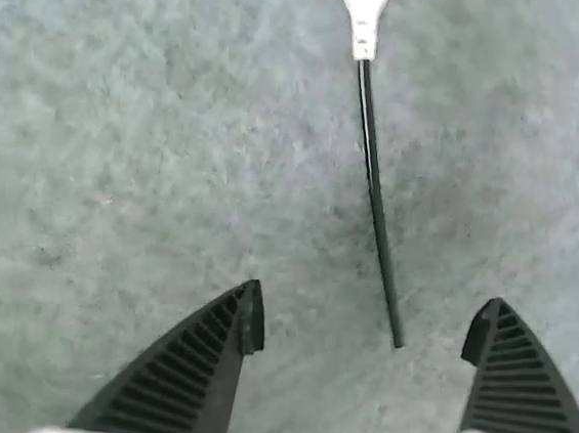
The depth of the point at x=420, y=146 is 226 mm.
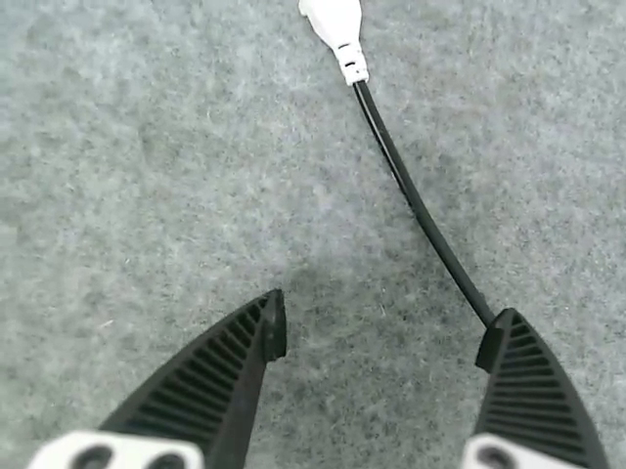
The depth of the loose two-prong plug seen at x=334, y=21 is 166 mm.
